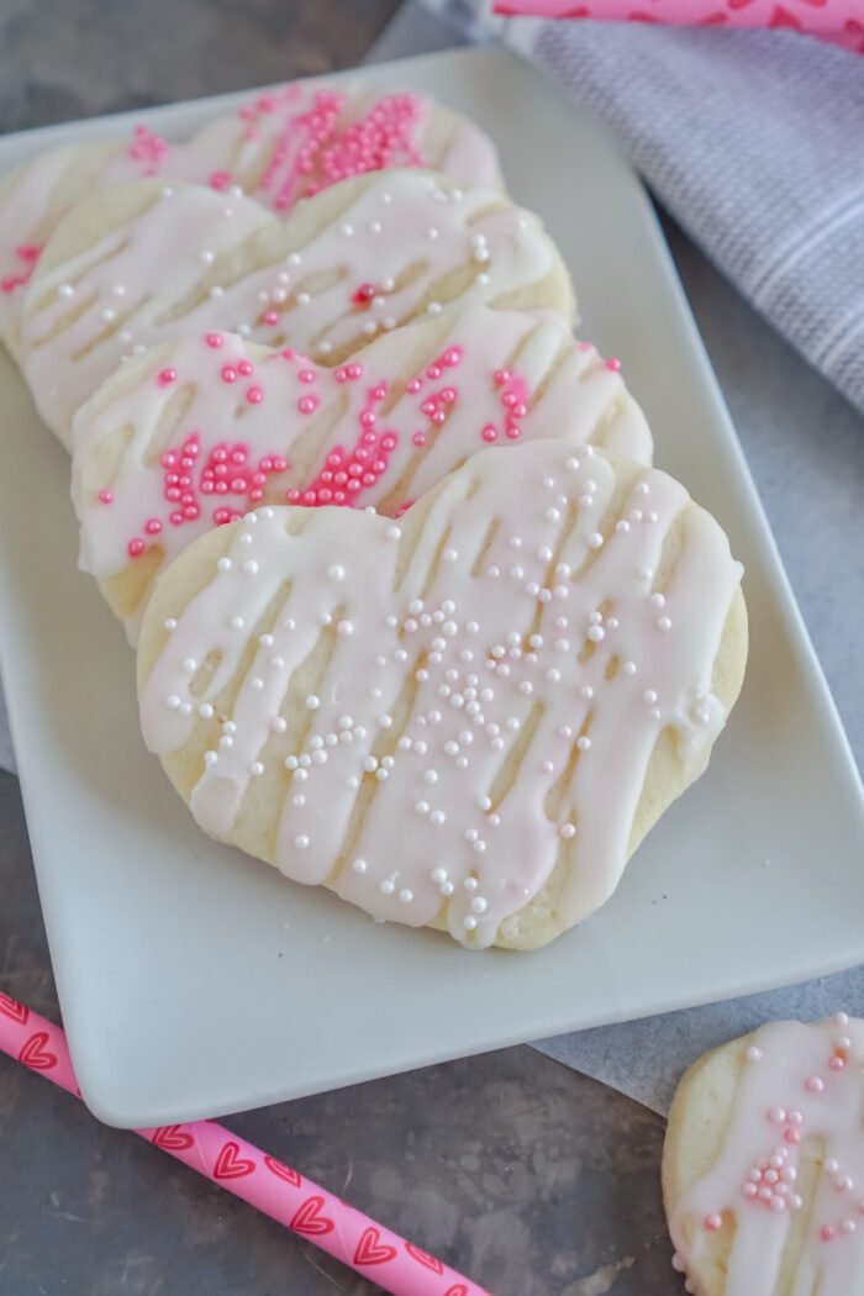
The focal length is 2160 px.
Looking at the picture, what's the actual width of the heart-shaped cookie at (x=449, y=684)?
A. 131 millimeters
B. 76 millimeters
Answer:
B. 76 millimeters
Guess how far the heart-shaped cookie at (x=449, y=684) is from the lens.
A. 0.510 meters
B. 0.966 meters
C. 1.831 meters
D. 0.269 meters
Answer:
D. 0.269 meters
